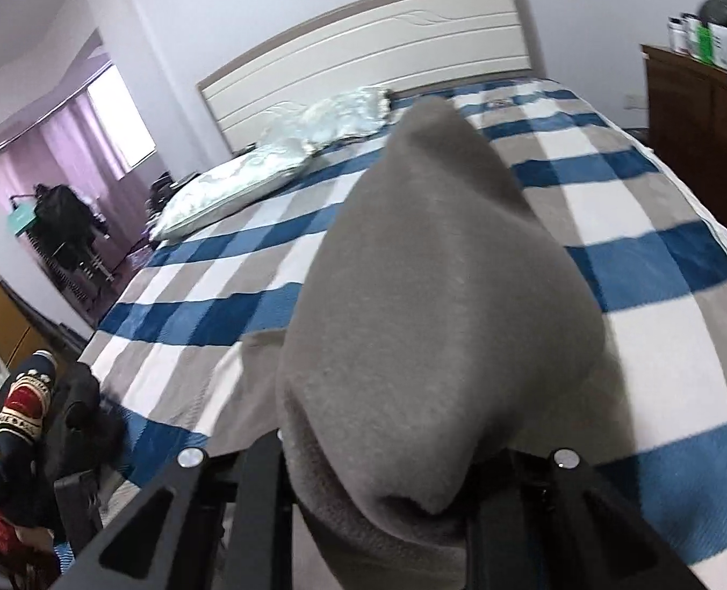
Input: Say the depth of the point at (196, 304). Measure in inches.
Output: 28.5 in
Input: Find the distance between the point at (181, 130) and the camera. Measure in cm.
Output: 172.0 cm
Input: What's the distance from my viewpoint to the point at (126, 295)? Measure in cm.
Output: 98.0 cm
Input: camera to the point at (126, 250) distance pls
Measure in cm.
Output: 340.6 cm
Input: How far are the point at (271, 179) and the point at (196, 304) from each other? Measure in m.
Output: 0.524 m
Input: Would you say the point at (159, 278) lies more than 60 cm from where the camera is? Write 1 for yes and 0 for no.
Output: 1
